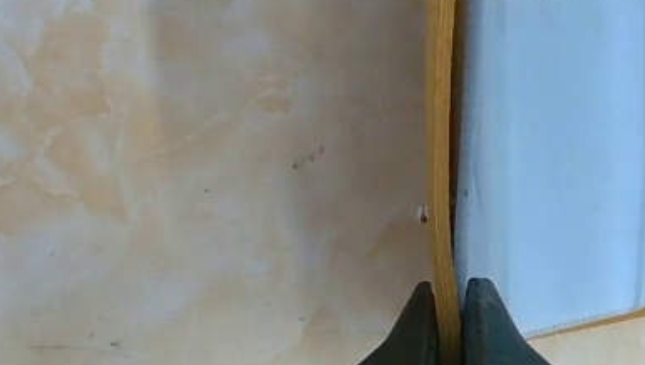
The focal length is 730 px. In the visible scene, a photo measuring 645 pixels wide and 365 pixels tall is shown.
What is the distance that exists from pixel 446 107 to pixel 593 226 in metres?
0.089

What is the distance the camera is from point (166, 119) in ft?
0.571

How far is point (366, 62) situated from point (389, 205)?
3.7 centimetres

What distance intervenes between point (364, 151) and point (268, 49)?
0.112 feet

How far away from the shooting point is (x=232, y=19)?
0.573 feet

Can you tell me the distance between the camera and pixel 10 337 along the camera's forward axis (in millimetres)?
172

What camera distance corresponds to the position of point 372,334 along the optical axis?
0.194 meters

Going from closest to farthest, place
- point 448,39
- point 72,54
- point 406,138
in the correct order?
point 448,39 < point 72,54 < point 406,138

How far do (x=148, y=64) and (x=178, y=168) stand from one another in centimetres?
2.4

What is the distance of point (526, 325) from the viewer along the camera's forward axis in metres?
0.190

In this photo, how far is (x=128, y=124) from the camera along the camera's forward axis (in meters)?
0.172

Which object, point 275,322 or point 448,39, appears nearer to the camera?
point 448,39

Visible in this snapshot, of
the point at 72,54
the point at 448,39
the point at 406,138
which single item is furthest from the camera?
the point at 406,138

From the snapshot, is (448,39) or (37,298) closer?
(448,39)

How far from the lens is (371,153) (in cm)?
18.7

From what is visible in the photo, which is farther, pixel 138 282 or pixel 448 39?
pixel 138 282

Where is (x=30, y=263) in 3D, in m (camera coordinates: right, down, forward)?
(-0.062, 0.018, 0.171)

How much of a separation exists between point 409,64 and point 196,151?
0.057 m

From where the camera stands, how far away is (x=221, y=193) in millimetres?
179

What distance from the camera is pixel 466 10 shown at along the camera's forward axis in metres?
0.129

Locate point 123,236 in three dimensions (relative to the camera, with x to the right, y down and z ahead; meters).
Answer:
(-0.044, 0.013, 0.175)

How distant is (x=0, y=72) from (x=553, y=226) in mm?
133

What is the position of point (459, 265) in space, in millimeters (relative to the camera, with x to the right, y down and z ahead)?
(25, 15, 128)
